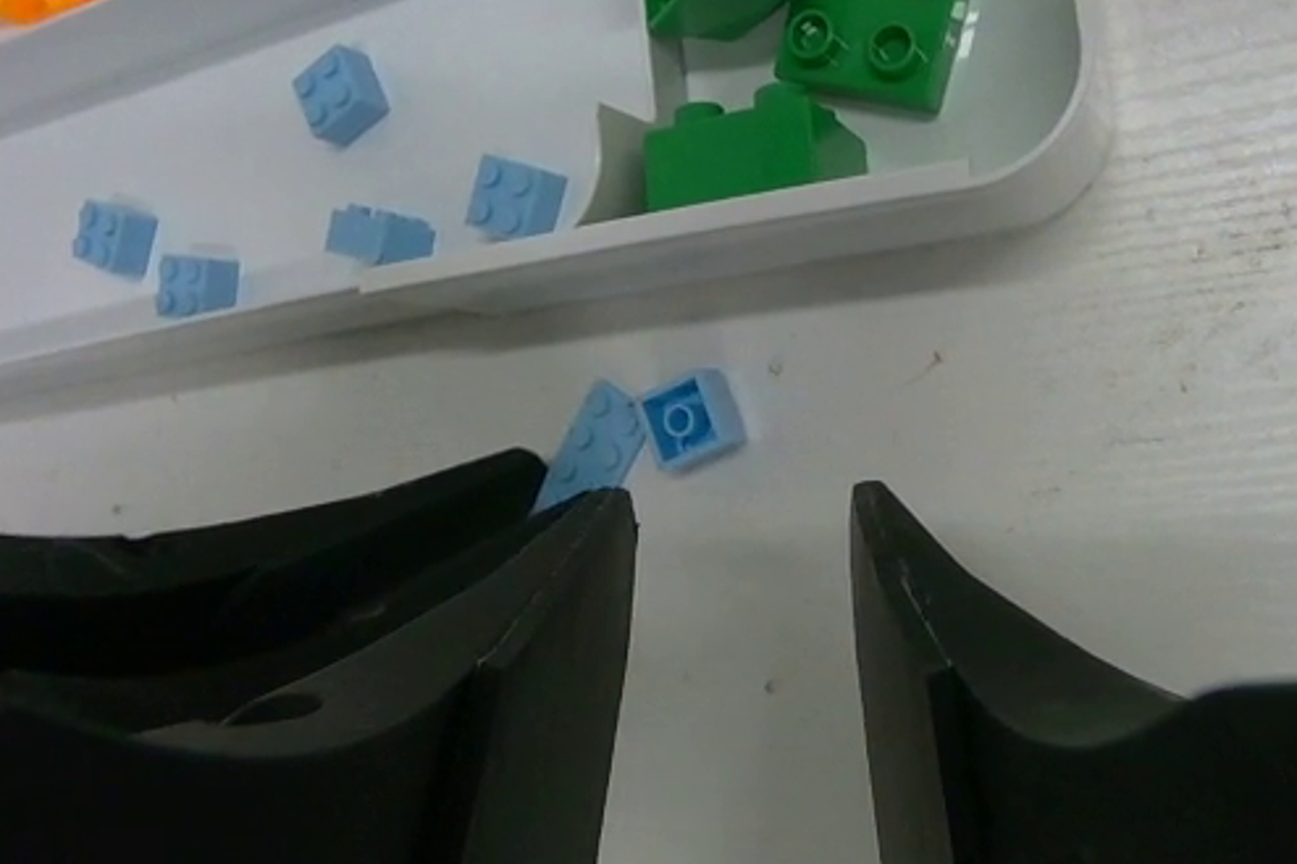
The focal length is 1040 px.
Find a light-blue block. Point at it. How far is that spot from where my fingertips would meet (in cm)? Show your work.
Where the fingertips would meet: at (740, 507), depth: about 14.9 cm
Light-blue block: at (337, 90), depth: about 23.3 cm
Forward = object depth - fingertip depth = 23.3 - 14.9 = 8.4 cm
Right of the fingertips: about -9.4 cm
Down from the fingertips: about -8.3 cm
Total distance = sqrt(forward^2 + right^2 + down^2) = sqrt(8.4^2 + (-9.4)^2 + (-8.3)^2) = 15.1 cm
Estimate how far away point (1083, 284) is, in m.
0.187
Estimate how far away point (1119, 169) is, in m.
0.185
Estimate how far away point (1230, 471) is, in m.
0.177
